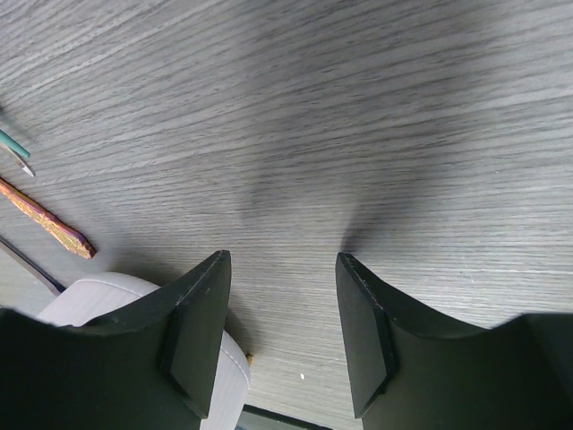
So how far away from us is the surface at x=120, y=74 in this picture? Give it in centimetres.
13.2 cm.
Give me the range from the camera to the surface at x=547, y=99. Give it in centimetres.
8.7 cm.
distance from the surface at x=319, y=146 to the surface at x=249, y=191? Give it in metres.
0.041 m.
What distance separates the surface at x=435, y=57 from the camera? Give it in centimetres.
9.0 cm.
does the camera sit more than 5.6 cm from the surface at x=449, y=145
Yes.
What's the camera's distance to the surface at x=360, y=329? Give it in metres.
0.097 m.
